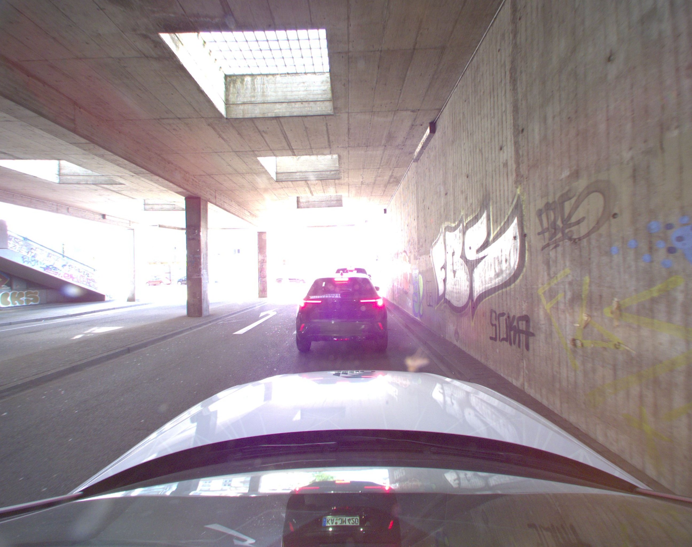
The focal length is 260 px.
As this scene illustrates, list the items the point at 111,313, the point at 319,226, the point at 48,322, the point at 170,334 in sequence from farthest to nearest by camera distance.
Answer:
the point at 319,226, the point at 111,313, the point at 48,322, the point at 170,334

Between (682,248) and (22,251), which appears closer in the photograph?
(682,248)

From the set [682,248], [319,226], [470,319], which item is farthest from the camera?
[319,226]

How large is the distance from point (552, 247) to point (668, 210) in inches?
36.3

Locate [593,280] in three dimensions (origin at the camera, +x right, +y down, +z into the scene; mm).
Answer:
(2056, 67, 2193)

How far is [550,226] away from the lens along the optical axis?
2.61 meters

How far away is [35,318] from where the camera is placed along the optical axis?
10192 millimetres

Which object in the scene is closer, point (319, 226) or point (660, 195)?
point (660, 195)

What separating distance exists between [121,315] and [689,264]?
48.7 feet

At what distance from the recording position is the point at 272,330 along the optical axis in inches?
276

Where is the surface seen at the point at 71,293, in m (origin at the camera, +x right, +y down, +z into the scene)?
(-16.63, 1.30, 15.44)

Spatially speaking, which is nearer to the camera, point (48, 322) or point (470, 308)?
point (470, 308)

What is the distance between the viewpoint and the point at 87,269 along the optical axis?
14.8 meters

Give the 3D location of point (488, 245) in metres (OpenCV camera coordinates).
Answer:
(2.02, -0.38, 3.81)

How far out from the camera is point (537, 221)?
282 centimetres

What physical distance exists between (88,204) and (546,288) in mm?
16980

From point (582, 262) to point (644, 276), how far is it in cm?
50

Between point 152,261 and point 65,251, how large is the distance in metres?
38.5

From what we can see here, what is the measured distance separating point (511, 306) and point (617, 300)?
131 centimetres

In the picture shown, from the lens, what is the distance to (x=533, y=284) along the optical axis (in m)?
2.89

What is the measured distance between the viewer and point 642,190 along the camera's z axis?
1.81m

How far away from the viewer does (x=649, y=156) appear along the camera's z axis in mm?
1762

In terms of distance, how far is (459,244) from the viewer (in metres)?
4.83
